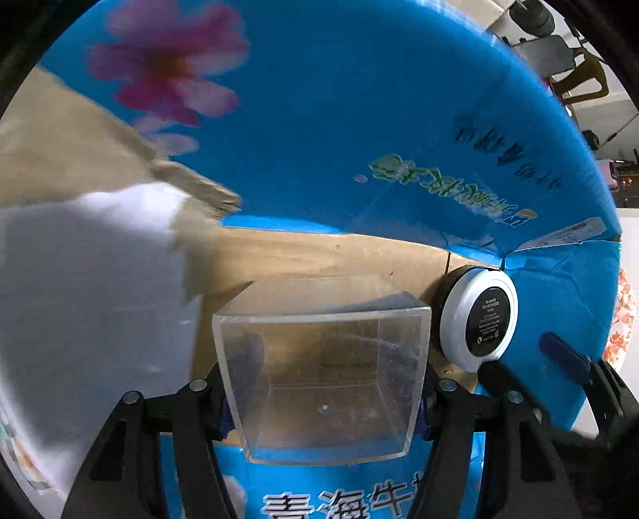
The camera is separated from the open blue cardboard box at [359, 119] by 6.5 centimetres.
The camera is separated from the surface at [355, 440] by 8.2 centimetres.
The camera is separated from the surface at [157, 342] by 10.6 centimetres.
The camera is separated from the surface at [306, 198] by 11.4 centimetres.
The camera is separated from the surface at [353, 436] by 8.5 centimetres.
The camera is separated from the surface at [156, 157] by 7.3 centimetres.
